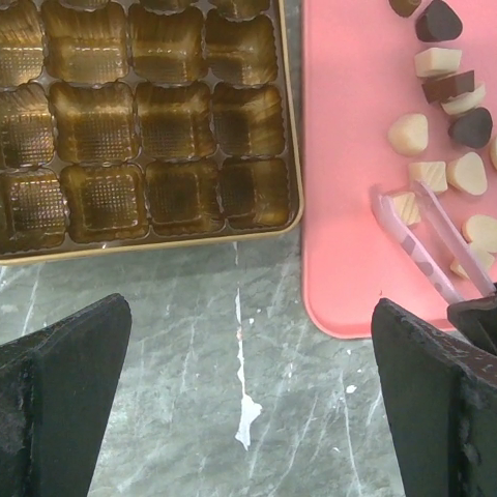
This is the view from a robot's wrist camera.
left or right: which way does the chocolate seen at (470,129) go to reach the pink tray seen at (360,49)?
left
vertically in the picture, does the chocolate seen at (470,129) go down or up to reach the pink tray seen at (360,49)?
up
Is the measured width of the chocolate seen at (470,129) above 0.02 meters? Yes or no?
yes
